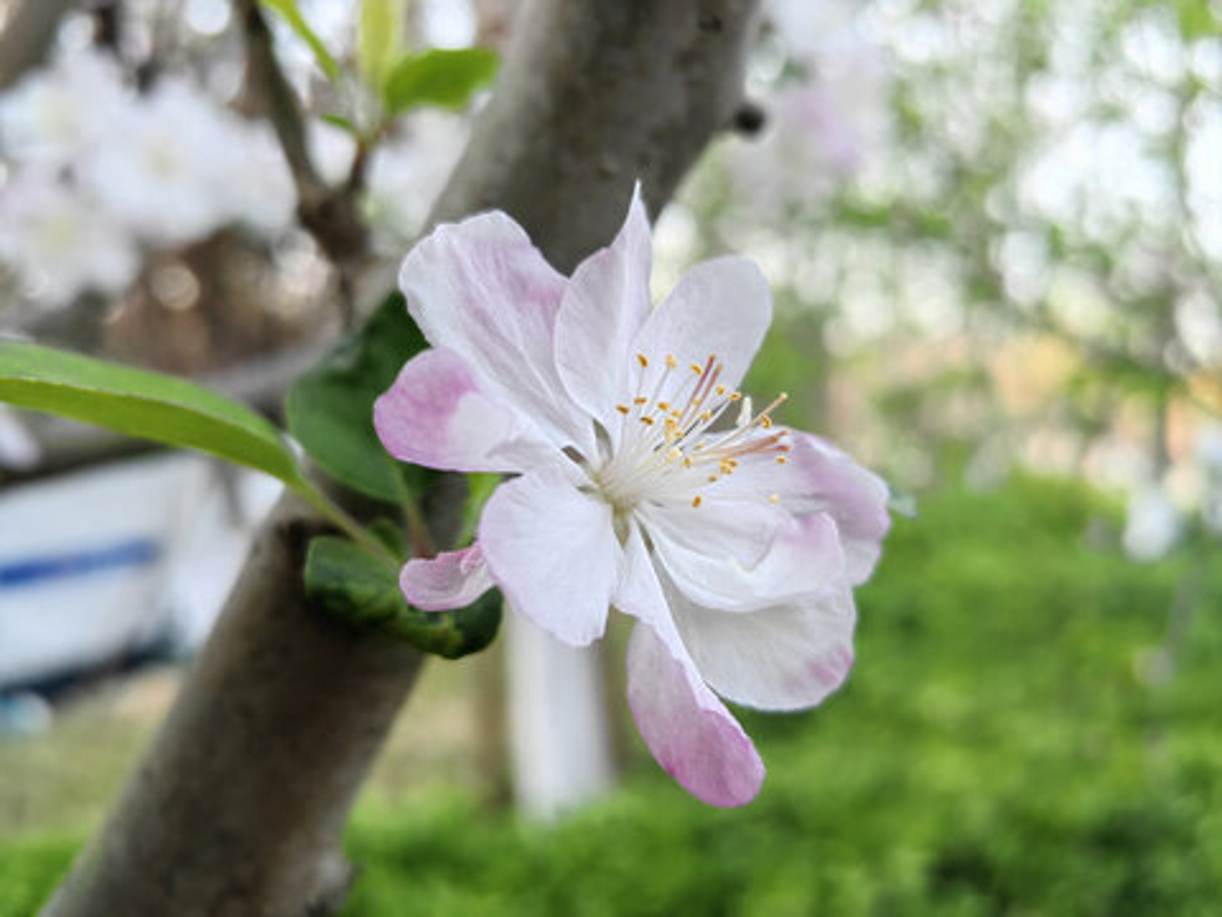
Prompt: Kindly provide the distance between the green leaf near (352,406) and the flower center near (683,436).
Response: 2.8cm

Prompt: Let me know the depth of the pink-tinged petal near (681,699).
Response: 13.6cm

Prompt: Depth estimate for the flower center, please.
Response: 16.1cm

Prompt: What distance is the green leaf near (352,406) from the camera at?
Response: 16.3cm

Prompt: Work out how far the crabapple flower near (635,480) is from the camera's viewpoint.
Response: 15.1cm

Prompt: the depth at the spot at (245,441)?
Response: 15.6cm

